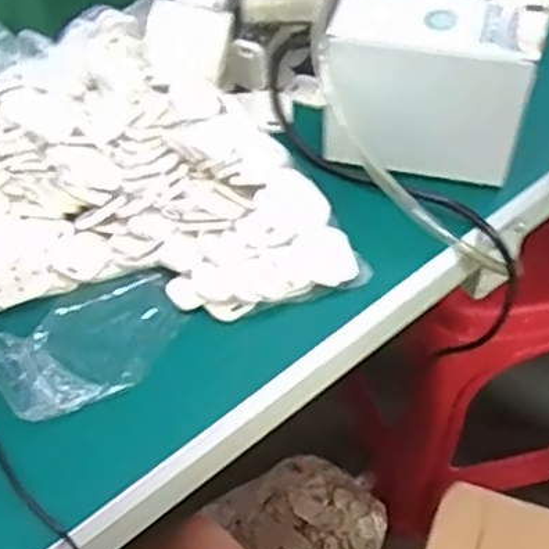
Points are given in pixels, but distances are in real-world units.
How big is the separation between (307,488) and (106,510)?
0.647 m

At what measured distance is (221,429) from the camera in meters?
0.467

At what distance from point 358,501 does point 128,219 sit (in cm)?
66.0

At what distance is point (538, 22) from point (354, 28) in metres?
0.111

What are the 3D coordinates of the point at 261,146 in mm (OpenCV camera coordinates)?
(-10, -87, 561)

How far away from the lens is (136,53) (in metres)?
0.608

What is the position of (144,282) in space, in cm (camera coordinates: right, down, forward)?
(-8.7, 0.6, 53.0)

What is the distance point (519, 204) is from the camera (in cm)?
58.4

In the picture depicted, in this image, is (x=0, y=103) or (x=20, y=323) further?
(x=0, y=103)

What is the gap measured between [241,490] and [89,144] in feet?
2.290

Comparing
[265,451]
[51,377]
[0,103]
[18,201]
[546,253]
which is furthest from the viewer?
[265,451]

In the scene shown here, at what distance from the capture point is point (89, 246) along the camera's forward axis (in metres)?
0.544

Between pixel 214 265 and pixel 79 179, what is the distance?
0.112m

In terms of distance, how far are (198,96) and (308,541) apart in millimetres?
651

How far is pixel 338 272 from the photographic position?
1.680ft

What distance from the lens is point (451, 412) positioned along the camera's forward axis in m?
1.001

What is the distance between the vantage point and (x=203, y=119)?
22.31 inches

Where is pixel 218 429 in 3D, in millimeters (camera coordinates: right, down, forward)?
(-34, 93, 466)

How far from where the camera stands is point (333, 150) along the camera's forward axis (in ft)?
1.801

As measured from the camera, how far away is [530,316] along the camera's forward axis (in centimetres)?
89.9

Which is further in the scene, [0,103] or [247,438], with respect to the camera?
[0,103]

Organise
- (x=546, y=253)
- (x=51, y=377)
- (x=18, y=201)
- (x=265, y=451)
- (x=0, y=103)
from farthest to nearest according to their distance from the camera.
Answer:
1. (x=265, y=451)
2. (x=546, y=253)
3. (x=0, y=103)
4. (x=18, y=201)
5. (x=51, y=377)

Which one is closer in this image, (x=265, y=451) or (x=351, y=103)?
(x=351, y=103)
